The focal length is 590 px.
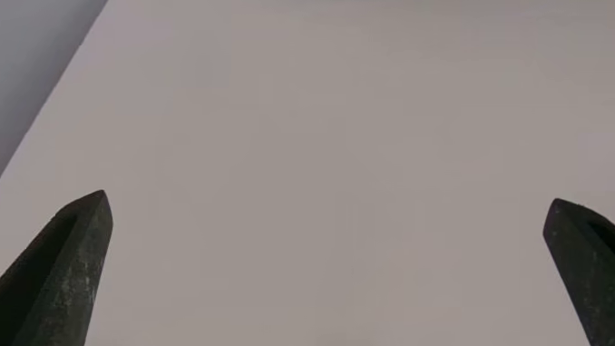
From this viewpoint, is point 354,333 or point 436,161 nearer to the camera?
point 354,333

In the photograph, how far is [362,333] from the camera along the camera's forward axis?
236mm

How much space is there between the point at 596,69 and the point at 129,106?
0.286m

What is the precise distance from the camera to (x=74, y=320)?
96 mm

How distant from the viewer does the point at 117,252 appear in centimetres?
29.4

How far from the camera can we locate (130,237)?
0.985ft

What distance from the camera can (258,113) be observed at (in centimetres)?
36.1

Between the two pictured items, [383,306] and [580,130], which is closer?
[383,306]

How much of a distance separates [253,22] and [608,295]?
383 millimetres

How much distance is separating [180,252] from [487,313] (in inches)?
5.78

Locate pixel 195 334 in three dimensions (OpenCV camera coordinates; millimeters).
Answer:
(-49, 70, 249)

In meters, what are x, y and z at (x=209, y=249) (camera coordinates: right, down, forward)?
(-0.048, 0.038, 0.285)

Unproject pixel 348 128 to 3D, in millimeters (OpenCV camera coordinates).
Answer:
(23, -24, 335)

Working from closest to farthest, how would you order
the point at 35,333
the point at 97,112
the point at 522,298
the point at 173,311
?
the point at 35,333 → the point at 522,298 → the point at 173,311 → the point at 97,112

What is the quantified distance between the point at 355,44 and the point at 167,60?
0.136 meters

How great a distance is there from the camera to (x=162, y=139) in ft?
1.178

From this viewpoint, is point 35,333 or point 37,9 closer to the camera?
point 35,333

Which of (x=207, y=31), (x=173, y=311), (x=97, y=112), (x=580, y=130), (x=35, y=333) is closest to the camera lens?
(x=35, y=333)

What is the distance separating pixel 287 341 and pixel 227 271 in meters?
0.051

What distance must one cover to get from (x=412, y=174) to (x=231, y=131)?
0.377 ft

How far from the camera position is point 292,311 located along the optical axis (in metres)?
0.249

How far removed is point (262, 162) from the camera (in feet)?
1.072

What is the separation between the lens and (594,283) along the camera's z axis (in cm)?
10.5
